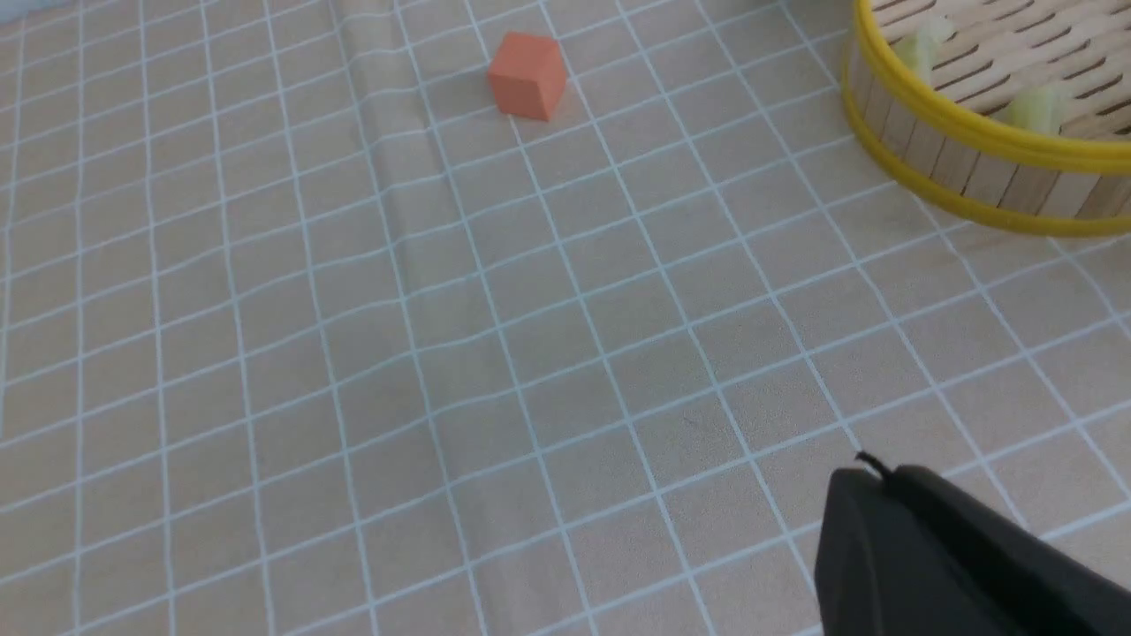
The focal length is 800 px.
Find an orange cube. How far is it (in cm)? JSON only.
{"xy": [527, 76], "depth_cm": 48.1}
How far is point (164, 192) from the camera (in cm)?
53.4
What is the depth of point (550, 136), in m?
0.506
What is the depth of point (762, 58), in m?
0.511
